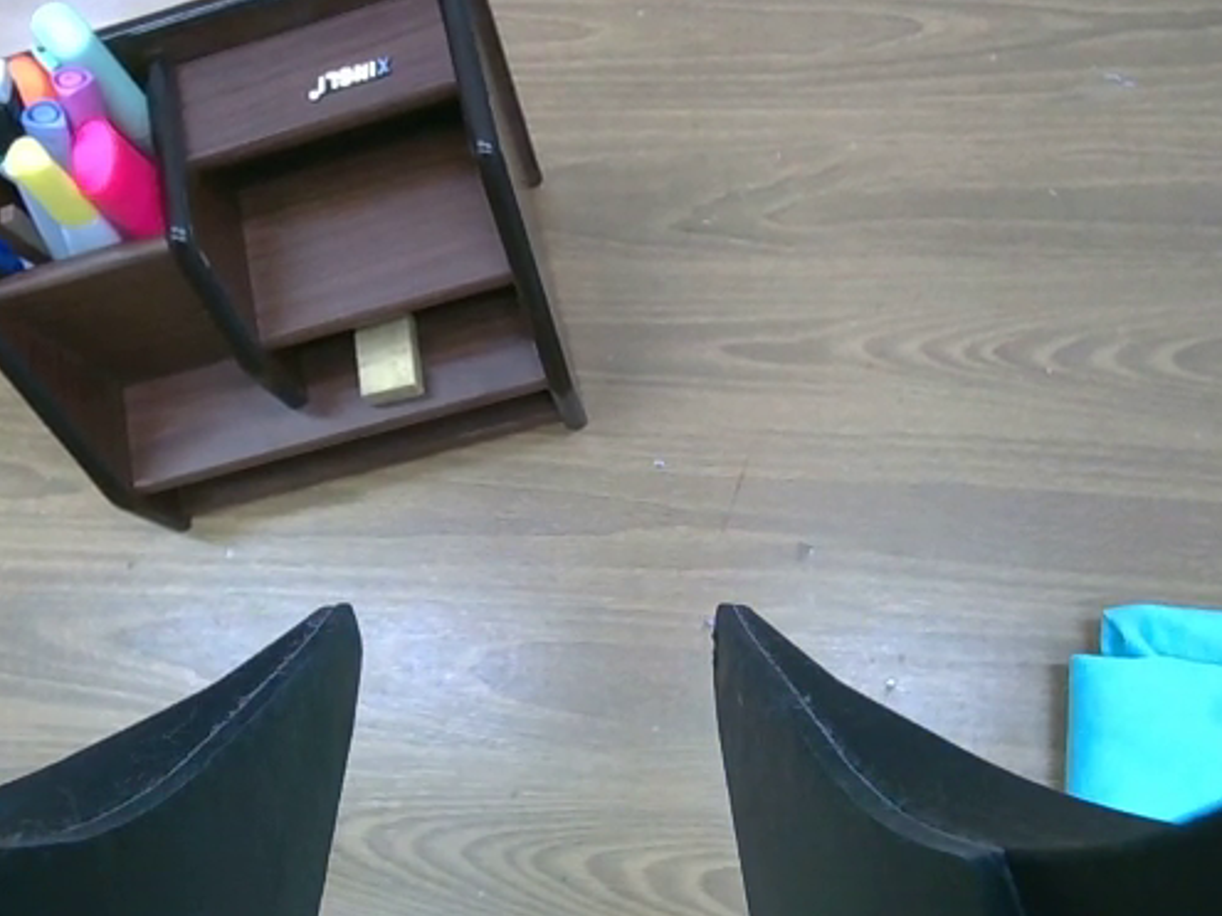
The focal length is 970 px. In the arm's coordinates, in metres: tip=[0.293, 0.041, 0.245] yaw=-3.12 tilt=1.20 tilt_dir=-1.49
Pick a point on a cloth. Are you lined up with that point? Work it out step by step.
Cloth: pixel (1220, 722)
Spot straight below the gripper: (654, 748)
Offset right in the picture ≈ 0.188 m
Offset up in the picture ≈ 0.002 m
Picture right, in the arm's axes = (cos(yaw), sin(yaw)) = (cos(-3.12), sin(-3.12)) = (-1.000, -0.022)
Picture up, in the arm's axes = (-sin(yaw), cos(yaw)) = (0.022, -1.000)
Move = offset right * picture right + offset up * picture up = 0.188 * (-1.000, -0.022) + 0.002 * (0.022, -1.000) = (-0.188, -0.006) m
Goal = tip + move = (0.293, 0.041) + (-0.188, -0.006) = (0.105, 0.035) m
Length of the move = sqrt((-0.188)^2 + (-0.006)^2) = 0.188 m
Lined up (within 0.02 m)? 0.188 >= 0.02, so no
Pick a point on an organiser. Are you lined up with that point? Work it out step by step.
Organiser: pixel (356, 228)
Spot straight below the gripper: (654, 748)
Offset right in the picture ≈ -0.092 m
Offset up in the picture ≈ 0.175 m
Picture right, in the arm's axes = (cos(yaw), sin(yaw)) = (cos(-3.12), sin(-3.12)) = (-1.000, -0.022)
Picture up, in the arm's axes = (-sin(yaw), cos(yaw)) = (0.022, -1.000)
Move = offset right * picture right + offset up * picture up = -0.092 * (-1.000, -0.022) + 0.175 * (0.022, -1.000) = (0.096, -0.173) m
Goal = tip + move = (0.293, 0.041) + (0.096, -0.173) = (0.389, -0.132) m
Length of the move = sqrt(0.096^2 + (-0.173)^2) = 0.198 m
Lined up (within 0.02 m)? 0.198 >= 0.02, so no
